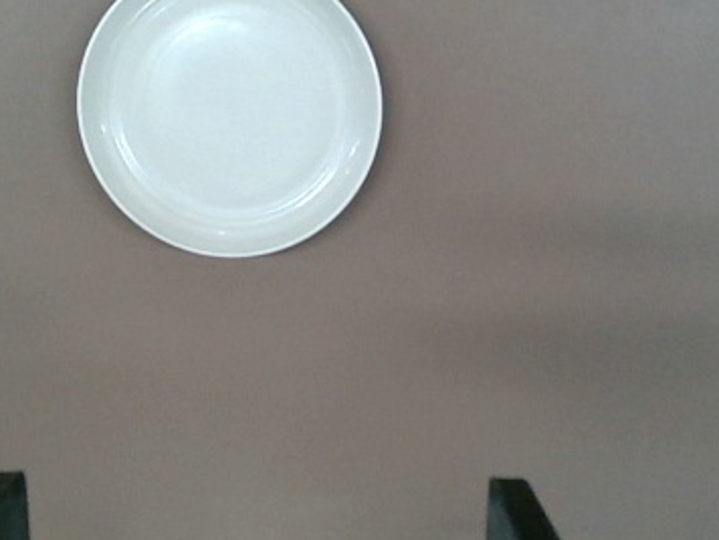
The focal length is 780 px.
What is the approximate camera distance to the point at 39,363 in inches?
22.51

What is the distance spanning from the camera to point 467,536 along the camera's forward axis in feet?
2.050

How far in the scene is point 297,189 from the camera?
536mm

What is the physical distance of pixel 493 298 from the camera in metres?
0.570

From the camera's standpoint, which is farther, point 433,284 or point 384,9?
point 433,284

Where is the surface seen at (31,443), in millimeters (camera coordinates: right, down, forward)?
(-250, 132, 590)

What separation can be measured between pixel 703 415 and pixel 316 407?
0.289 meters

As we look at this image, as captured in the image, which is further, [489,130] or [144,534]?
[144,534]

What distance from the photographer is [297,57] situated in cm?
51.0

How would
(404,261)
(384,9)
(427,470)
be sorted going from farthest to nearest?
(427,470), (404,261), (384,9)

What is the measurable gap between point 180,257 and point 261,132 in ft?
0.354

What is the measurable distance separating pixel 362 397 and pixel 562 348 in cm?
15.0

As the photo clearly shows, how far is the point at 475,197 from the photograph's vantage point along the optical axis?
0.549 metres

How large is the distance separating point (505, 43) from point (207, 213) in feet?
0.766

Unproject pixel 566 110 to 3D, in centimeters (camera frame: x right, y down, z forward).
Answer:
(14.1, -10.9, 53.5)

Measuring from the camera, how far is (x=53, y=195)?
0.536 m

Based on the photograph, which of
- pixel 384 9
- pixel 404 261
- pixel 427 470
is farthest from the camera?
pixel 427 470

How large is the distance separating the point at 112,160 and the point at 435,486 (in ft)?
1.114

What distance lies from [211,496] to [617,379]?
12.49 inches

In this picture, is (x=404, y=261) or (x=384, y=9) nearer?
(x=384, y=9)

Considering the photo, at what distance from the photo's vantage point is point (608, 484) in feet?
2.022

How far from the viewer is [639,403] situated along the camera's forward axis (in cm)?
59.8

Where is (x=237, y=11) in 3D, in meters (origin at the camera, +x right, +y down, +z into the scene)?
(-0.080, -0.170, 0.498)
